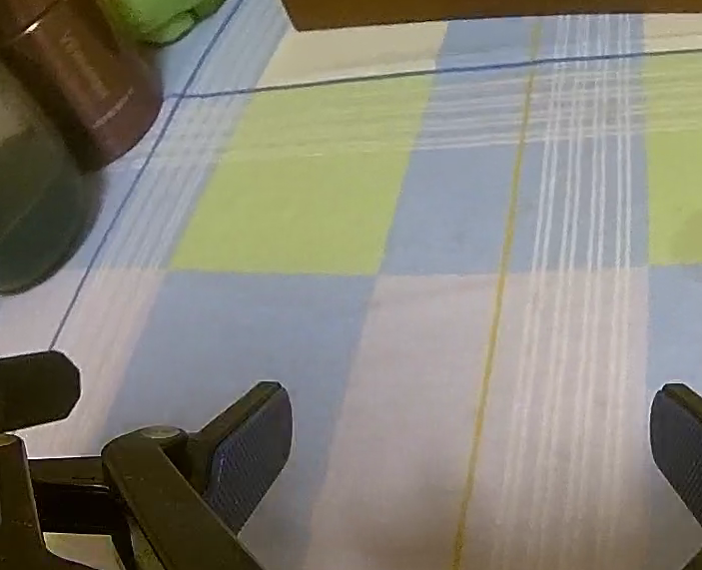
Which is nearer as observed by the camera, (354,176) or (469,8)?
(354,176)

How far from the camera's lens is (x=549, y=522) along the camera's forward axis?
0.30m

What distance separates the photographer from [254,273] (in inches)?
17.64

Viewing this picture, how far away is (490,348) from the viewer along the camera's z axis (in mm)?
360

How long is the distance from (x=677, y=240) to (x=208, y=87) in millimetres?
395

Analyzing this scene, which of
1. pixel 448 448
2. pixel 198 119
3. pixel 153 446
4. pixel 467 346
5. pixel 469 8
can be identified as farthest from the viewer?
pixel 198 119

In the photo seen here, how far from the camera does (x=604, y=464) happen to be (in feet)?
1.00

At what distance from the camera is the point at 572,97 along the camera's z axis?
17.51 inches

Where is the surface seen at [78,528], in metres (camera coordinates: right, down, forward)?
(-0.036, 0.031, 0.088)

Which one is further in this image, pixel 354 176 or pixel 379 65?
pixel 379 65

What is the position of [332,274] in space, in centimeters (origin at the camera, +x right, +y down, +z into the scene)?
(-1.1, -0.6, 42.6)

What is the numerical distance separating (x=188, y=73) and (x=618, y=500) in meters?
0.49

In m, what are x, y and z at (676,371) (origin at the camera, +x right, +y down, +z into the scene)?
(0.146, 0.042, 0.315)

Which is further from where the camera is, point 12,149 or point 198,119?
point 198,119

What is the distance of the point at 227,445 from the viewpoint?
0.345 ft

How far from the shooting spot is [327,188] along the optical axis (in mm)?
471

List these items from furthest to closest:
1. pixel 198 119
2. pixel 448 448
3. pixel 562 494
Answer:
pixel 198 119, pixel 448 448, pixel 562 494

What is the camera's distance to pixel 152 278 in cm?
47.6

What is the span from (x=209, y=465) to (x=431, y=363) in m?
0.27

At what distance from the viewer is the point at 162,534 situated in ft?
0.24

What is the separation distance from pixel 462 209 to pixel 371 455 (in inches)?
6.05

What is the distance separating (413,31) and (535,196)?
0.663 ft

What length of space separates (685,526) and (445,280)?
181 mm
